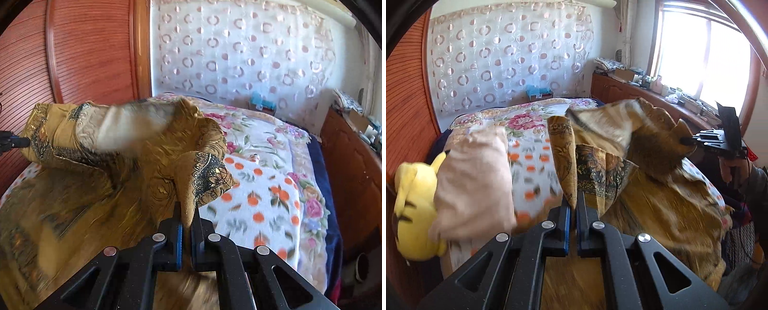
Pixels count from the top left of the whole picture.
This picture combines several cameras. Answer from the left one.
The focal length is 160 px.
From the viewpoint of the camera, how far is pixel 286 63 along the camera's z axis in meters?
1.282

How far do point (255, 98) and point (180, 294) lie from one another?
73.67 inches

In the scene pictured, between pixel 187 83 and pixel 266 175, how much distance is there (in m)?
1.923

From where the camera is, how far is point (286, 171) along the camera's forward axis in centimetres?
67.0

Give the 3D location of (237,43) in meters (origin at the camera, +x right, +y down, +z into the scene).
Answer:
(0.535, -1.270, 1.396)

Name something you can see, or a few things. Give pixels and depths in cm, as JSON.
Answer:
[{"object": "pink-floral quilt", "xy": [258, 139], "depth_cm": 87.7}, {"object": "bed", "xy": [271, 197], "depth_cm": 24.2}]

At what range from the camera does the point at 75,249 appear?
0.146 metres

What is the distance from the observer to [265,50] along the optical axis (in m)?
1.311

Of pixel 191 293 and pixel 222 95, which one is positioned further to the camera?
pixel 222 95

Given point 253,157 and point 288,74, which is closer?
point 253,157

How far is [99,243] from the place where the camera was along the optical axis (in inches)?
6.34

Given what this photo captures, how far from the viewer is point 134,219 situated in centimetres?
19.4

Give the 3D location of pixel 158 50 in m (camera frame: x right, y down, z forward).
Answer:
(-0.434, -1.434, 1.773)

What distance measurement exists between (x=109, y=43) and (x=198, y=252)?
1.223 m

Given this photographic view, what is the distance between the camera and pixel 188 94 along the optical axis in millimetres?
2007

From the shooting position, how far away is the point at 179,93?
6.744ft

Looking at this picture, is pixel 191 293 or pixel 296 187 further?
pixel 296 187

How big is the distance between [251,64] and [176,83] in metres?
1.007
